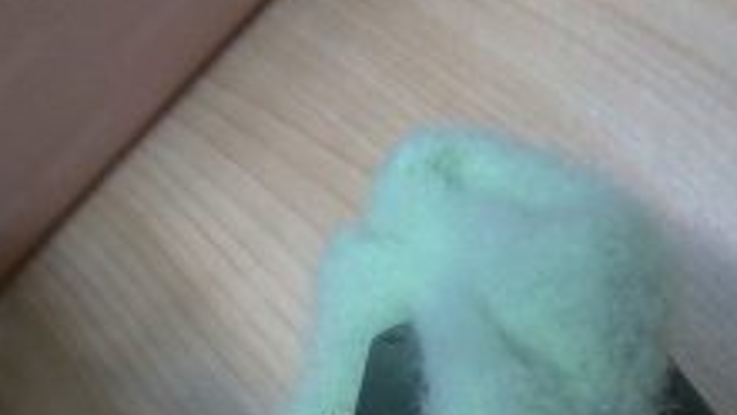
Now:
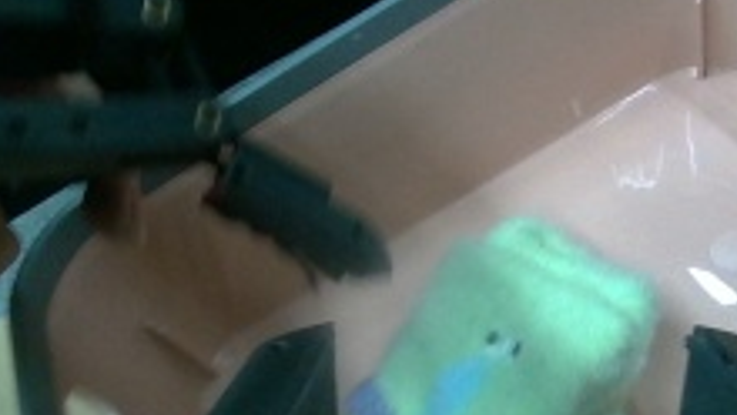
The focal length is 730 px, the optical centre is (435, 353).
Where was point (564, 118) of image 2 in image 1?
out of view
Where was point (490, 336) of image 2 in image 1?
out of view
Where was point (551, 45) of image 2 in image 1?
out of view
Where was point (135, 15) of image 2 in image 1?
moved
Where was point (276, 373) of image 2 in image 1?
on the gripper
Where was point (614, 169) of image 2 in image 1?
out of view
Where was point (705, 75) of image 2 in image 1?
out of view
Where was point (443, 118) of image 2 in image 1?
out of view
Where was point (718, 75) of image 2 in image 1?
out of view
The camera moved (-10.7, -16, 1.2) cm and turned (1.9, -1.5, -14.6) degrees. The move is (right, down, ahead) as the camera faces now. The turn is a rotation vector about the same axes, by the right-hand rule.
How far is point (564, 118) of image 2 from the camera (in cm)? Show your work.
In image 1: out of view, so can't triangulate
Depth by eye ≈ 27.9 cm
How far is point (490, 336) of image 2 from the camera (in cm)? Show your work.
In image 1: out of view, so can't triangulate
Depth by eye ≈ 19.8 cm
